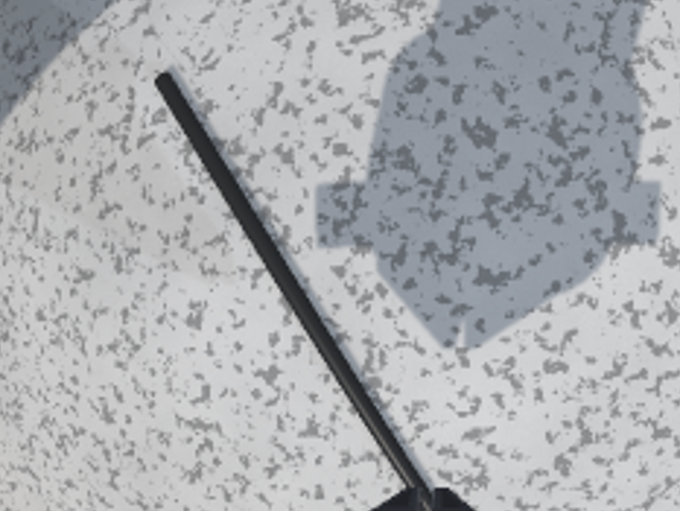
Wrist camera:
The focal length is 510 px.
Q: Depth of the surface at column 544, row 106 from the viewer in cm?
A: 14.0
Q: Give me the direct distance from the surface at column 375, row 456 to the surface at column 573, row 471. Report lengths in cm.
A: 7.0
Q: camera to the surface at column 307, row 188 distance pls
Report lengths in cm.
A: 16.0
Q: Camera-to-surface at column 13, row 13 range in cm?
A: 18.5
